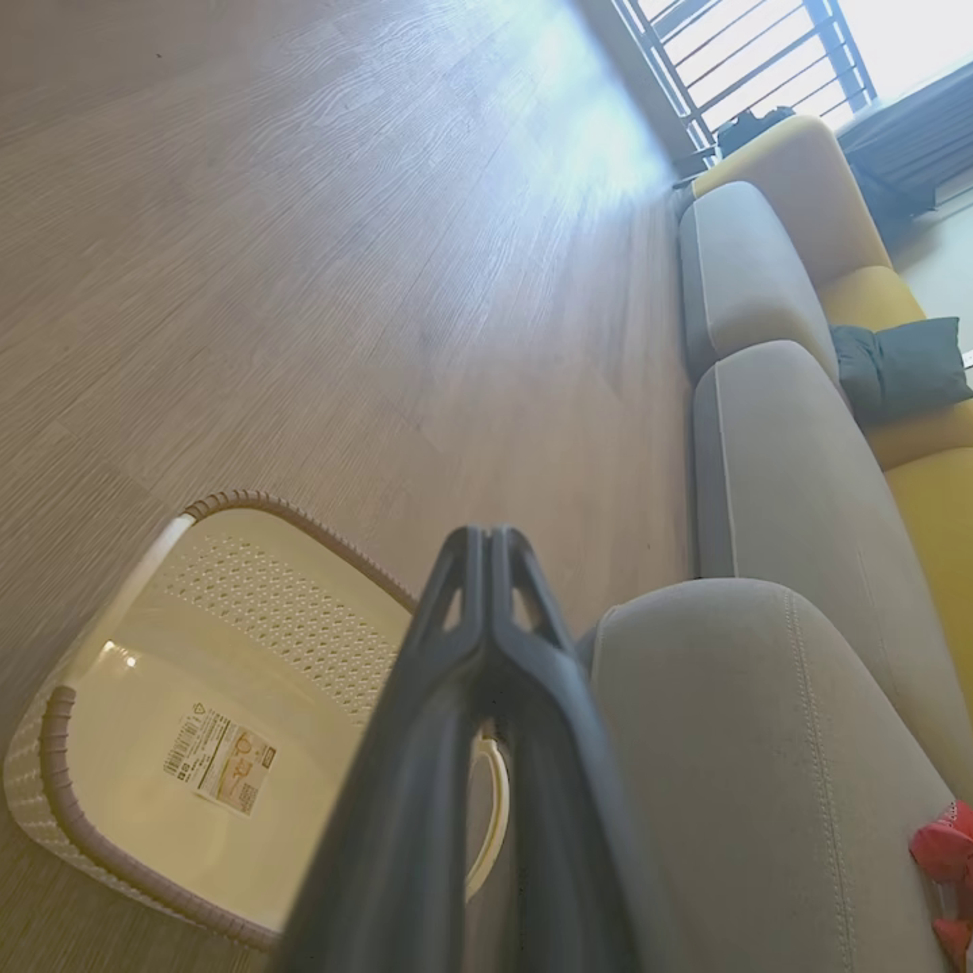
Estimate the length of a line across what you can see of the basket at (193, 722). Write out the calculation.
Actual size ~ 23.5 cm
Edge pixels: (122, 893), (285, 503)
Apparent size = sqrt((285 - 122)**2 + (893 - 503)**2) = 423 px
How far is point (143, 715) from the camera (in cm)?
46.3
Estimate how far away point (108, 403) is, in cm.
54.9
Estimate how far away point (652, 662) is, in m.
0.69
